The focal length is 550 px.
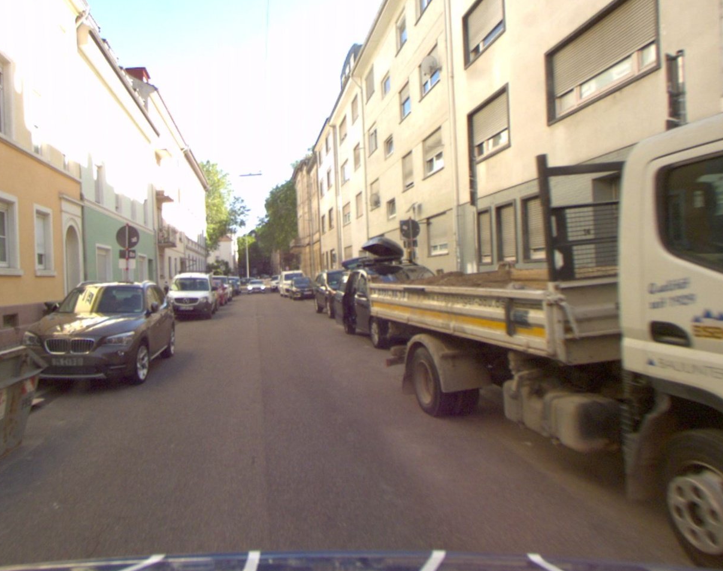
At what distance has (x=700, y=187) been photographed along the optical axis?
2764mm

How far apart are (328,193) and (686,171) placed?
4091cm

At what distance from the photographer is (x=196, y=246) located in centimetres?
4987

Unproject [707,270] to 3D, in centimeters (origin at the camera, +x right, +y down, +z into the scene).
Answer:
(161, -7, 304)

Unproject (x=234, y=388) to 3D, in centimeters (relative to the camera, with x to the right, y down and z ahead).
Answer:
(-195, 152, 786)

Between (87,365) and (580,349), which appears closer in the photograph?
(580,349)

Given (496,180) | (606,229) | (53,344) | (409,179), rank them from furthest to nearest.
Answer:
1. (409,179)
2. (496,180)
3. (53,344)
4. (606,229)

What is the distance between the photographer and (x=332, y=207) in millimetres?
41877

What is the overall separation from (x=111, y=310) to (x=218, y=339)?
421 cm

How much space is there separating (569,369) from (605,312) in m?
0.44

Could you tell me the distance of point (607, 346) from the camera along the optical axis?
388cm

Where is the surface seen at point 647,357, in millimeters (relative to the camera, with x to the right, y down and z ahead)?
(1363, 359, 3078)

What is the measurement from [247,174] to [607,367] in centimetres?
2849

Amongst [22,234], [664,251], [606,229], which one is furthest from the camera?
[22,234]

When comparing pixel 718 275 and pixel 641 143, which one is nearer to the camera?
pixel 718 275

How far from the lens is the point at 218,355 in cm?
1118

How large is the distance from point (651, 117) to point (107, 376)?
896cm

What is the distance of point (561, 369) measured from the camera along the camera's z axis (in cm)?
373

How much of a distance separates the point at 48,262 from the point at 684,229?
15.0m

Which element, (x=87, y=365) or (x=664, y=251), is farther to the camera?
(x=87, y=365)

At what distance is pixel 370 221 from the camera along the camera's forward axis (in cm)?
2985

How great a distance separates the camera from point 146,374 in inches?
310

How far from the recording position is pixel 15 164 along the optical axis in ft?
38.8
